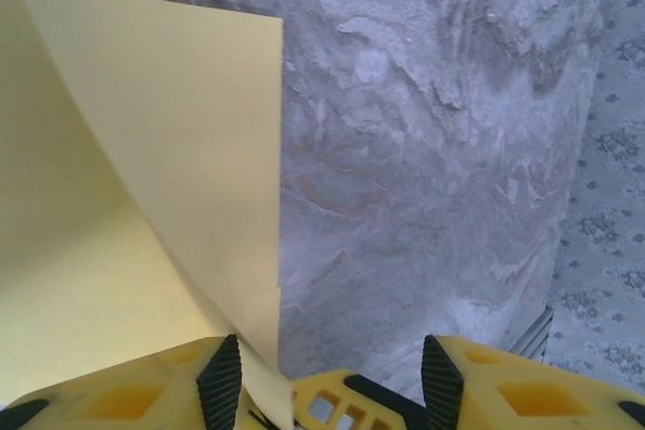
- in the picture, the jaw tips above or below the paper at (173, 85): below
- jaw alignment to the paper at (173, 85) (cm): 4.5 to the left, then 4.9 up
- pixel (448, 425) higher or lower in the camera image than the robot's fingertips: lower
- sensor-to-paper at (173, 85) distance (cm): 12.2
